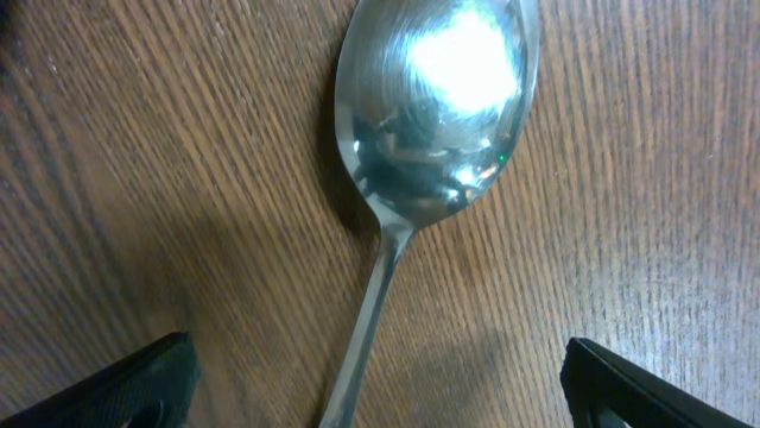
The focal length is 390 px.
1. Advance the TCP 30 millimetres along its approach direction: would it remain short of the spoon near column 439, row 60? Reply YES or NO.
NO.
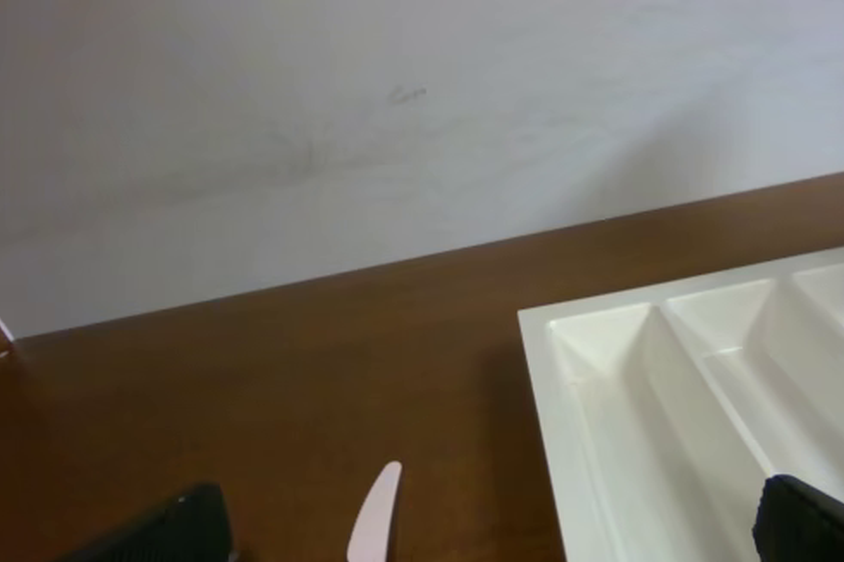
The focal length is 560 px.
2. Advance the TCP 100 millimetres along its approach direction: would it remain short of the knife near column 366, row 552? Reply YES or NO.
YES.
